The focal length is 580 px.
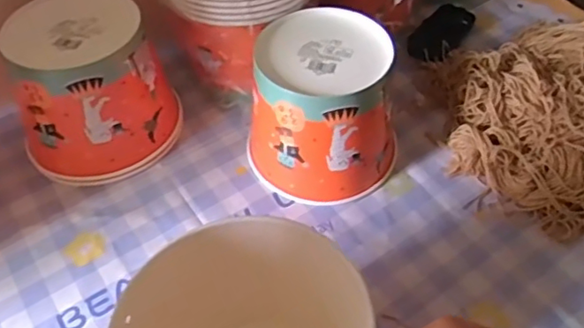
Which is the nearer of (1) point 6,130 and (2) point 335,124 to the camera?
(2) point 335,124

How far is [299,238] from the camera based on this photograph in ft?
1.37

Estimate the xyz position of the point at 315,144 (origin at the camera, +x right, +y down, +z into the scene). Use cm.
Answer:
(2.4, -2.0, 54.5)

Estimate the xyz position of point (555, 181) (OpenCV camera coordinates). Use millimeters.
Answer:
(257, 16, 559)

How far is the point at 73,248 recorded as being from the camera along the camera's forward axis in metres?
0.58

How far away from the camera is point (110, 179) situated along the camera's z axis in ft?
2.06

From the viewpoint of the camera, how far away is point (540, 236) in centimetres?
56.1

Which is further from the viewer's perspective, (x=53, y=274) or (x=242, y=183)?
(x=242, y=183)

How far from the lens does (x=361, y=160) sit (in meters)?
0.57

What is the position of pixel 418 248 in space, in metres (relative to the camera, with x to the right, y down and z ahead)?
(0.121, 0.078, 0.558)

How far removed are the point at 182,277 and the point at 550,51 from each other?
1.555 ft

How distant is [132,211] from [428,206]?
0.30 metres

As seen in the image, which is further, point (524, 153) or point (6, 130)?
point (6, 130)

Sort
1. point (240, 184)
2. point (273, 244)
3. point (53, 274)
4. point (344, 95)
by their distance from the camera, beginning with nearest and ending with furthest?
1. point (273, 244)
2. point (344, 95)
3. point (53, 274)
4. point (240, 184)

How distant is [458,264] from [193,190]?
27.2 centimetres

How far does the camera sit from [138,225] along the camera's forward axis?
1.938ft

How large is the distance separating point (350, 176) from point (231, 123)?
0.556ft

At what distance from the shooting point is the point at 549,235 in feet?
1.84

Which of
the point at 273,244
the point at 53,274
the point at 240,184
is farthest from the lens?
the point at 240,184

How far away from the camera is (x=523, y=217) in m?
0.57

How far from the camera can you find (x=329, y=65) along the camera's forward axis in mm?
545

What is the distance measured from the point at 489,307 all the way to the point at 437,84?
0.885ft

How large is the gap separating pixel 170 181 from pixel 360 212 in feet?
0.65
